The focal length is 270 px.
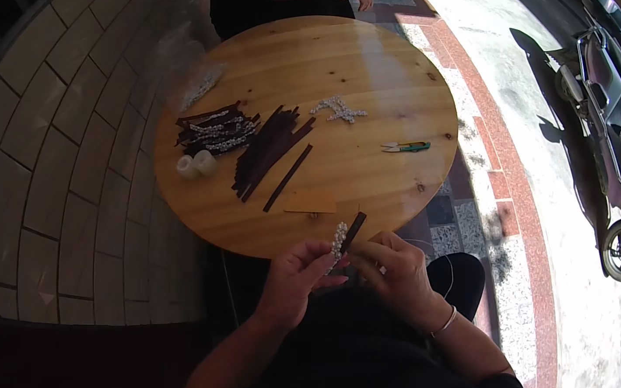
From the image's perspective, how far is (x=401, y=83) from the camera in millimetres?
595

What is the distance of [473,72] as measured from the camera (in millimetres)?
1329

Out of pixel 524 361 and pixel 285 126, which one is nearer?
pixel 285 126

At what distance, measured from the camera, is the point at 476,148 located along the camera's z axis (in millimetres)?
1093

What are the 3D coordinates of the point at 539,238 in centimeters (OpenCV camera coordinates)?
(106.2, 18.4, 89.7)

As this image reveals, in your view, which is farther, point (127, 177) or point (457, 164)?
point (457, 164)

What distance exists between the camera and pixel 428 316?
0.263 meters

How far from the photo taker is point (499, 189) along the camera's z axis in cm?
99.5

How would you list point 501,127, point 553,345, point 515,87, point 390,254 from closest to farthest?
1. point 390,254
2. point 553,345
3. point 501,127
4. point 515,87

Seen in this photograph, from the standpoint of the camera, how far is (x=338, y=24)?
721mm

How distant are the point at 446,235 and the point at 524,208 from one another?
473mm

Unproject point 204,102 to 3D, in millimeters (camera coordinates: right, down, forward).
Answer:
(-275, -238, 625)

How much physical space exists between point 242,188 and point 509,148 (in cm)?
129.1

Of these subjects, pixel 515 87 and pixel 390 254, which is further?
pixel 515 87

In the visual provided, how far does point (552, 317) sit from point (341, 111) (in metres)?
1.283

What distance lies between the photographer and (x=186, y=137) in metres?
0.571

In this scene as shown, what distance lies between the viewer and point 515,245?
0.895 metres

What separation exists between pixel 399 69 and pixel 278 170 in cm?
41.7

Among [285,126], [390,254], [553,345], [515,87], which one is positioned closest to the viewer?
[390,254]

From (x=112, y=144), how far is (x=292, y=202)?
1.624 feet

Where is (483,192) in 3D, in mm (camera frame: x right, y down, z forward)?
(748, -20, 994)

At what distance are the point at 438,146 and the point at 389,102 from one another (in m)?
0.152

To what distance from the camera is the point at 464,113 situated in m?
1.190
